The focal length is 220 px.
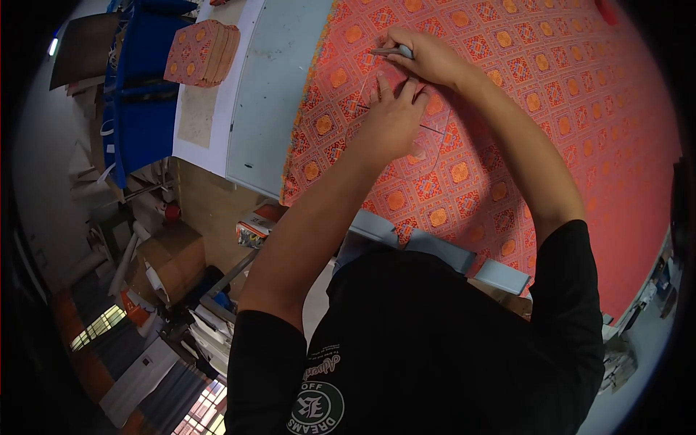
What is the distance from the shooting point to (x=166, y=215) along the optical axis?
6.897ft

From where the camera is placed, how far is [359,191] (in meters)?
0.280

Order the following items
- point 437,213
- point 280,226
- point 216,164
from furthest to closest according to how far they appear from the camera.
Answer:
point 216,164, point 437,213, point 280,226

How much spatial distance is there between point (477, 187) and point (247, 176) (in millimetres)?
527

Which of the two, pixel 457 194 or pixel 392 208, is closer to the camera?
pixel 457 194

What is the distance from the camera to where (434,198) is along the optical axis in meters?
0.413

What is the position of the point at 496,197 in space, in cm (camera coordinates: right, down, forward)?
(29.6, -3.3, 37.5)

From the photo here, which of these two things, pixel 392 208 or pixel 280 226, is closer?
pixel 280 226

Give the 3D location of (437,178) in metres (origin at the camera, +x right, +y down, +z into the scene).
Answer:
(0.169, -0.069, 0.398)

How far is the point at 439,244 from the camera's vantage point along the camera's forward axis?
447 mm

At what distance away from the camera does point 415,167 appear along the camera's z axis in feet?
1.313

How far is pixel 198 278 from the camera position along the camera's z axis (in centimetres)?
218.2

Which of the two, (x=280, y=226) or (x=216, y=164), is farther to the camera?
(x=216, y=164)

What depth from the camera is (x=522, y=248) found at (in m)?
0.385

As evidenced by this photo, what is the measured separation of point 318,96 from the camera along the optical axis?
396 millimetres

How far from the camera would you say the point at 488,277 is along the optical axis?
0.453 meters

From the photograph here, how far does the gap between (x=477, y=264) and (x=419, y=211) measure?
192 mm

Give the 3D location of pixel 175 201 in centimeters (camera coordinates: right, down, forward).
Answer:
(-210.7, -16.1, 211.9)

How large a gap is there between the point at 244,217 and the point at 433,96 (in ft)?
5.845

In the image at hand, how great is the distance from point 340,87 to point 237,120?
27.9 cm

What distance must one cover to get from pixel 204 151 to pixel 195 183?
169.2 centimetres

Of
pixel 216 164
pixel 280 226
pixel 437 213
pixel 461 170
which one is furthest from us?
pixel 216 164

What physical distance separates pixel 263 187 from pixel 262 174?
0.108 ft
